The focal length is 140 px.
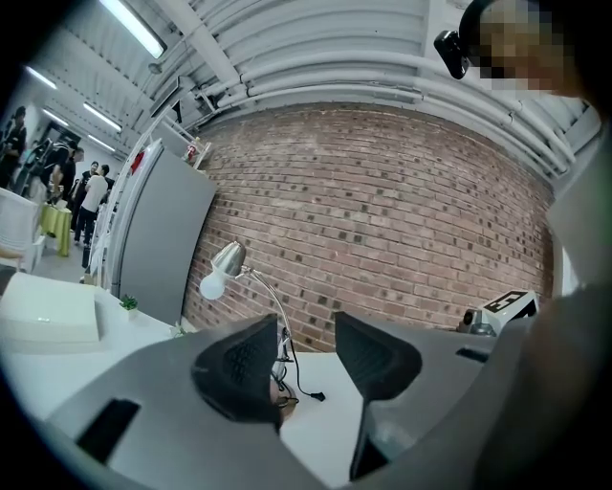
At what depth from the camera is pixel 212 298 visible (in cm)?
24.3

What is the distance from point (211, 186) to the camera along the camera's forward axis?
93.9cm

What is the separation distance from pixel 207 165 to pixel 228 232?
0.929m

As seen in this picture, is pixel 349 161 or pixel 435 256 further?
pixel 349 161

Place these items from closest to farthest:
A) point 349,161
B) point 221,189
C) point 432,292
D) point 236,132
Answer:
point 432,292, point 349,161, point 221,189, point 236,132

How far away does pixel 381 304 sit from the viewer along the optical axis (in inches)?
24.87

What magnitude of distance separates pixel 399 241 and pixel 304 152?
2.763 ft

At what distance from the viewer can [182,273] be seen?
2.832 feet

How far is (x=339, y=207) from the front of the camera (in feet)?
2.560

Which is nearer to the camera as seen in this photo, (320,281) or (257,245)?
(320,281)

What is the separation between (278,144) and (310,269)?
1.000 meters

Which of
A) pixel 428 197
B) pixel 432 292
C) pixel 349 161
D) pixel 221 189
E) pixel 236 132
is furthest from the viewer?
pixel 236 132

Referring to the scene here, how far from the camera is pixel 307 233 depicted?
0.799 meters

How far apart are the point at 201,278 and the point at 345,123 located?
1.623 m

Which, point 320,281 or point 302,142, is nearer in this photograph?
point 320,281

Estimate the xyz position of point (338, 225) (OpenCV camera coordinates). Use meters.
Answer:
(0.174, -0.100, 0.762)

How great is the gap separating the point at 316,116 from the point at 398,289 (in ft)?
4.640

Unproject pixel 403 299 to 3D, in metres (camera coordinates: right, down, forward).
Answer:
(0.474, 0.271, 0.609)

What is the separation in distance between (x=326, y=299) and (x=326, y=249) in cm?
25.8

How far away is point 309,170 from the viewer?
88.0 cm

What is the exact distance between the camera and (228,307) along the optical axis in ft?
2.775

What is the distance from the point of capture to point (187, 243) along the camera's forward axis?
0.871m

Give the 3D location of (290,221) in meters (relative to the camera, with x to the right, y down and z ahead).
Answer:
(-0.097, -0.133, 0.842)
